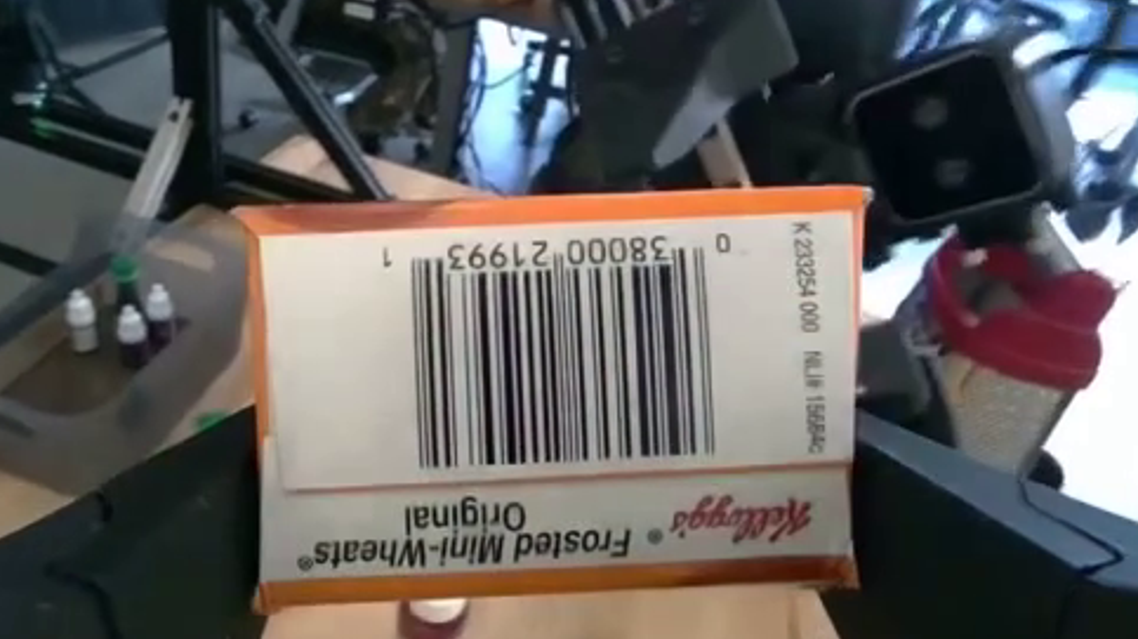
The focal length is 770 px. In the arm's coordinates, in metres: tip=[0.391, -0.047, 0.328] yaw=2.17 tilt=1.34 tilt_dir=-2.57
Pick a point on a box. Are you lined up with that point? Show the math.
Box: pixel (557, 366)
Where the gripper would land if lowered vertically: below the picture
Offset right in the picture ≈ -0.006 m
Offset up in the picture ≈ -0.018 m (measured parallel to the ground, though from here the point appears above the landing spot)
Picture right, in the arm's axes = (cos(yaw), sin(yaw)) = (cos(2.17), sin(2.17)) = (-0.564, 0.826)
Picture up, in the arm's axes = (-sin(yaw), cos(yaw)) = (-0.826, -0.564)
Move = offset right · picture right + offset up · picture up = -0.006 · (-0.564, 0.826) + (-0.018) · (-0.826, -0.564) = (0.018, 0.005) m
Target = tip + move = (0.391, -0.047) + (0.018, 0.005) = (0.409, -0.042) m
Length of the move = √(0.018² + 0.005²) = 0.019 m
Lined up (within 0.02 m)? 0.019 < 0.02, so yes
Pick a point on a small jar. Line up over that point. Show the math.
Small jar: pixel (429, 621)
Where the gripper would land if lowered vertically: below the picture
Offset right in the picture ≈ -0.001 m
Offset up in the picture ≈ 0.131 m
Picture right, in the arm's axes = (cos(yaw), sin(yaw)) = (cos(2.17), sin(2.17)) = (-0.564, 0.826)
Picture up, in the arm's axes = (-sin(yaw), cos(yaw)) = (-0.826, -0.564)
Move = offset right · picture right + offset up · picture up = -0.001 · (-0.564, 0.826) + 0.131 · (-0.826, -0.564) = (-0.108, -0.075) m
Target = tip + move = (0.391, -0.047) + (-0.108, -0.075) = (0.283, -0.122) m
Length of the move = √((-0.108)² + (-0.075)²) = 0.131 m
Lined up before the move (within 0.02 m)? 0.131 ≥ 0.02, so no
